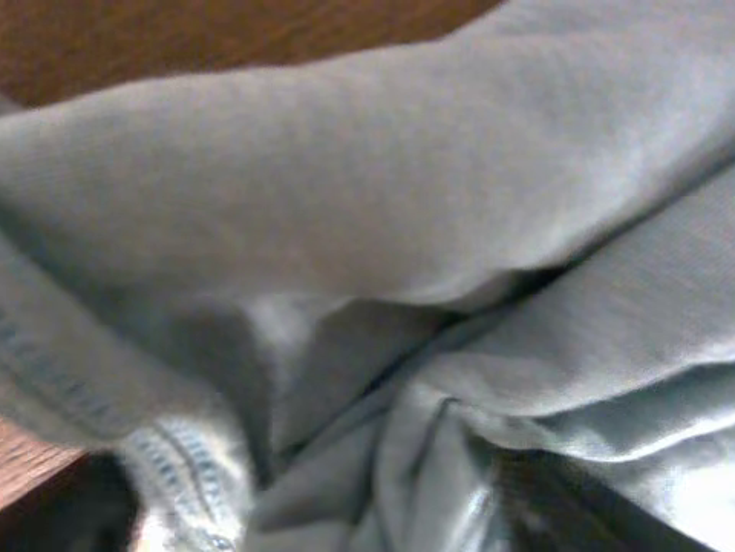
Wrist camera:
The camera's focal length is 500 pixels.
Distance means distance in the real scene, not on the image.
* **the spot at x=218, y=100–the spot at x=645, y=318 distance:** 3 inches.
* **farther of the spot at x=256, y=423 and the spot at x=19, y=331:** The spot at x=256, y=423.
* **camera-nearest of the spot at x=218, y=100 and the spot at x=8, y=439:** The spot at x=218, y=100.
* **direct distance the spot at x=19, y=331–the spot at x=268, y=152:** 2 inches.
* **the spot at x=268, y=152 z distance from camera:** 3 inches.
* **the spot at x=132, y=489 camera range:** 3 inches.
